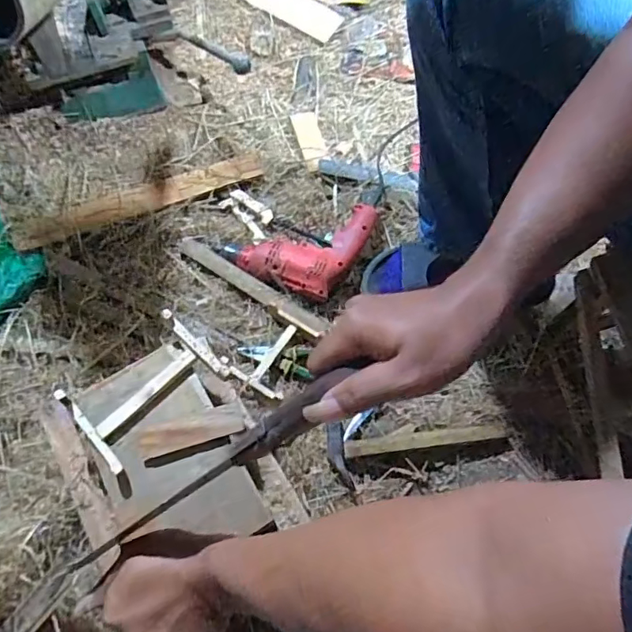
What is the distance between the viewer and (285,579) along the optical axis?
1.150ft

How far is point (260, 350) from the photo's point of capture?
774mm

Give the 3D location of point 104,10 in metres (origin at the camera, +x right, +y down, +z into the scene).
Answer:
(-0.327, -0.470, 0.781)

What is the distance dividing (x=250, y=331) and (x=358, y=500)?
28.1 cm

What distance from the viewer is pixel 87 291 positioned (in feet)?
2.483

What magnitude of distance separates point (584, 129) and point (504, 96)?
16.3 centimetres

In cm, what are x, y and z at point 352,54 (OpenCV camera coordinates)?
(7.5, -54.5, 107.8)

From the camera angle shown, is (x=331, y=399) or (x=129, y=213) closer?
(x=331, y=399)

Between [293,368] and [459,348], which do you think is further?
[293,368]

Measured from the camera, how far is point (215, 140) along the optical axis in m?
0.934

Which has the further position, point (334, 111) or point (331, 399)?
point (334, 111)

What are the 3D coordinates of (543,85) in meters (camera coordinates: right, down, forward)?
(0.214, -0.219, 0.495)

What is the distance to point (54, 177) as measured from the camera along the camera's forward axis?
0.846 m

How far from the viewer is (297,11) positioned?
1114mm

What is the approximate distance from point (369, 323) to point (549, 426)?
0.521m

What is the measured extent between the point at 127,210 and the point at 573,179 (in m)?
0.655

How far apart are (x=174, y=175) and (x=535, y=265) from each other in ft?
2.175

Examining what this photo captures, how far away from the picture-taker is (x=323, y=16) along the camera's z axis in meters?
1.114

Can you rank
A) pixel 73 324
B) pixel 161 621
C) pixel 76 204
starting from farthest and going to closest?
pixel 76 204
pixel 73 324
pixel 161 621

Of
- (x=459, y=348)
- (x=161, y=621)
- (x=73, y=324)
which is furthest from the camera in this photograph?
(x=73, y=324)

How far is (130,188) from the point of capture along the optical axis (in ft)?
2.757

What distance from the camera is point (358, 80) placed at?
103.7 cm

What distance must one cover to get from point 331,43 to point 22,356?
85.6 centimetres
